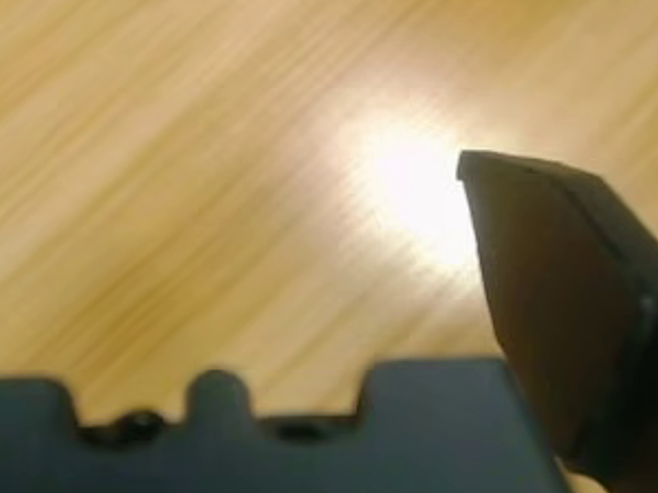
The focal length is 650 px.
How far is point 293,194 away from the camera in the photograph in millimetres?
248

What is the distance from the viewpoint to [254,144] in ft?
0.803

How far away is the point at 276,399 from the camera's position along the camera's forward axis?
0.802 feet

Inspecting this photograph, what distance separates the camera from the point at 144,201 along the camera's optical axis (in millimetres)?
234

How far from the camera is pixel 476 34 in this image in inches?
10.46

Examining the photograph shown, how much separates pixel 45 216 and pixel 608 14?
0.762ft

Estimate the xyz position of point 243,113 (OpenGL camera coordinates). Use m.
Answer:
(-0.032, 0.050, -0.244)

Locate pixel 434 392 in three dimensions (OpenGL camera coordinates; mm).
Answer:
(9, -12, -57)

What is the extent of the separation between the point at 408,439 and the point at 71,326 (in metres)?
0.201

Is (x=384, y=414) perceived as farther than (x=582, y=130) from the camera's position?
No

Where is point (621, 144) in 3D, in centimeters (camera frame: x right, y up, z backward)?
(11.2, 4.0, -27.8)

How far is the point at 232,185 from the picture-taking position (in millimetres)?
242

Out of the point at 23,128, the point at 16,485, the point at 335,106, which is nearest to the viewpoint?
the point at 16,485

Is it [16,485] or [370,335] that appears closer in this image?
[16,485]

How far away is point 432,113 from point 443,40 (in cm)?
2.9

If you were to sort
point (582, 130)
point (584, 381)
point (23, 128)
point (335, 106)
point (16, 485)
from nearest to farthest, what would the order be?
1. point (16, 485)
2. point (584, 381)
3. point (23, 128)
4. point (335, 106)
5. point (582, 130)

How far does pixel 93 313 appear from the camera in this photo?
9.02 inches

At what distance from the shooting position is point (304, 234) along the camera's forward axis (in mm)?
248

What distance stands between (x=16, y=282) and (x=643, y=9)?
0.870ft

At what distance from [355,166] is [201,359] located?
0.306 feet

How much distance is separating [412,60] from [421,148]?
3.4 cm

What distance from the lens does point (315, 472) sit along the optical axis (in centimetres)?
5.0
